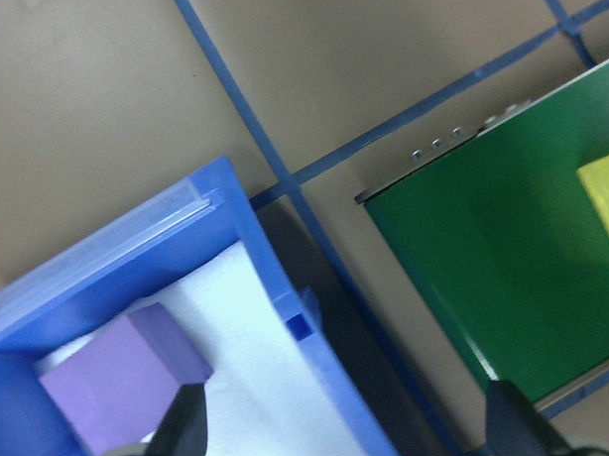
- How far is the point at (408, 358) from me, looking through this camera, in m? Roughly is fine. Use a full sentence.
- From the viewpoint of this photo, the point at (408, 358) is 0.33 metres away.
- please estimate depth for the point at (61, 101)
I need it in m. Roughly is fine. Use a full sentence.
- The camera sees the point at (61, 101) at a depth of 0.35 metres.
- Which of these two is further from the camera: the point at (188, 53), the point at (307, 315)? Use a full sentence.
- Of the point at (188, 53) and the point at (307, 315), the more remote from the camera is the point at (188, 53).
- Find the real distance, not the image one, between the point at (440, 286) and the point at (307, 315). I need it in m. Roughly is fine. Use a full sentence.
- The 3D distance between the point at (440, 286) and the point at (307, 315) comes to 0.10 metres.
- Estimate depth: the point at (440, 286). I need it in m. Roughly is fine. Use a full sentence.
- Along the camera's viewing axis, the point at (440, 286) is 0.27 metres out.
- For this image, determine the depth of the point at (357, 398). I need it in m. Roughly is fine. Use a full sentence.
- By my estimate, the point at (357, 398) is 0.20 metres from the camera.
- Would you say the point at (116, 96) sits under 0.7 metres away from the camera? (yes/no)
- Yes
